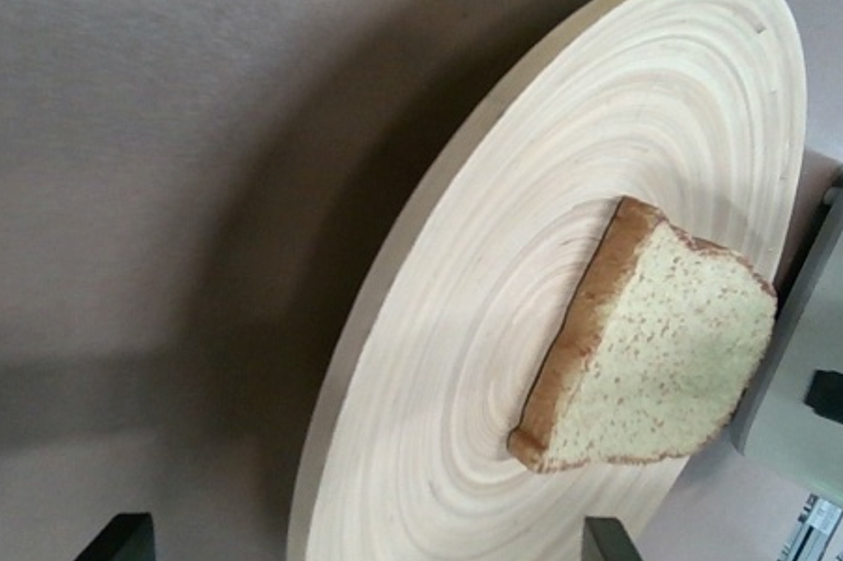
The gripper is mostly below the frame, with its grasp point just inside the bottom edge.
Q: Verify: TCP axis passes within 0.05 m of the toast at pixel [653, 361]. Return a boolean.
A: False
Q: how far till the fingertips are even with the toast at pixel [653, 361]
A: 0.153 m.
